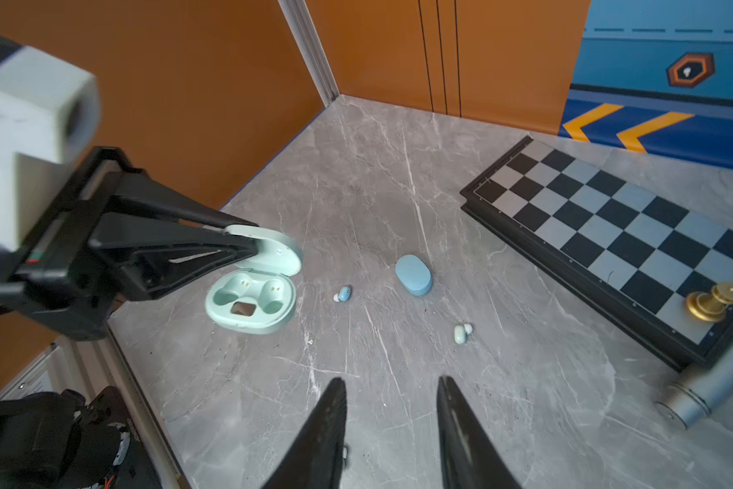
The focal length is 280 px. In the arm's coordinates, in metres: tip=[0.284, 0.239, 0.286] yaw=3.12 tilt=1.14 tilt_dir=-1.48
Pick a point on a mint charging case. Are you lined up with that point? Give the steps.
Mint charging case: pixel (253, 301)
Going straight down, the gripper lands at: (452, 437)
Offset right in the picture ~ -0.106 m
Offset up in the picture ~ 0.064 m
Picture right, in the arm's axes = (cos(yaw), sin(yaw)) = (cos(3.12), sin(3.12)) = (-1.000, 0.022)
Picture up, in the arm's axes = (-sin(yaw), cos(yaw)) = (-0.022, -1.000)
Move = offset right * picture right + offset up * picture up = -0.106 * (-1.000, 0.022) + 0.064 * (-0.022, -1.000) = (0.105, -0.066) m
New position = tip + move = (0.284, 0.239) + (0.105, -0.066) = (0.389, 0.173) m
Length of the move = sqrt(0.105**2 + (-0.066)**2) = 0.124 m
Lined up (within 0.02 m)? 0.124 >= 0.02, so no
